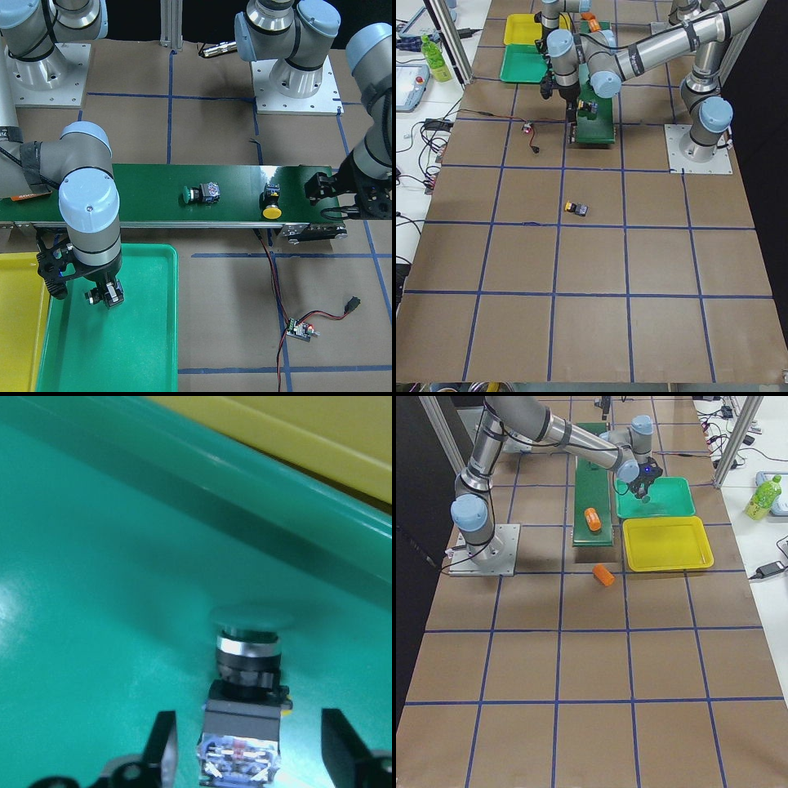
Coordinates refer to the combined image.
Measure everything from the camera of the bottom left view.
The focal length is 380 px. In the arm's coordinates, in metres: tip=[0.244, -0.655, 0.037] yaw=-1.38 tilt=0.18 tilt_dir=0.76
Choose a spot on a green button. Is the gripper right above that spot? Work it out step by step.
Green button: pixel (246, 650)
Spot straight below the gripper: (248, 724)
Offset right in the image ≈ 0.000 m
Offset up in the image ≈ 0.033 m
Image right, in the arm's axes = (cos(yaw), sin(yaw)) = (cos(-1.38), sin(-1.38)) = (0.190, -0.982)
Image up, in the arm's axes = (-sin(yaw), cos(yaw)) = (0.982, 0.190)
Move = offset right × image right + offset up × image up = 0.000 × (0.190, -0.982) + 0.033 × (0.982, 0.190) = (0.032, 0.006) m
Target = tip + move = (0.244, -0.655) + (0.032, 0.006) = (0.276, -0.649) m
Length of the move = √(0.032² + 0.006²) = 0.033 m
Lined up (within 0.02 m)? 0.033 ≥ 0.02, so no
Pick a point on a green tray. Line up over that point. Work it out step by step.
Green tray: pixel (55, 559)
Spot straight below the gripper: (248, 724)
Offset right in the image ≈ -0.100 m
Offset up in the image ≈ 0.077 m
Image right, in the arm's axes = (cos(yaw), sin(yaw)) = (cos(-1.38), sin(-1.38)) = (0.190, -0.982)
Image up, in the arm's axes = (-sin(yaw), cos(yaw)) = (0.982, 0.190)
Move = offset right × image right + offset up × image up = -0.100 × (0.190, -0.982) + 0.077 × (0.982, 0.190) = (0.057, 0.113) m
Target = tip + move = (0.244, -0.655) + (0.057, 0.113) = (0.301, -0.542) m
Length of the move = √(0.057² + 0.113²) = 0.127 m
Lined up already (within 0.02 m)? 0.127 ≥ 0.02, so no
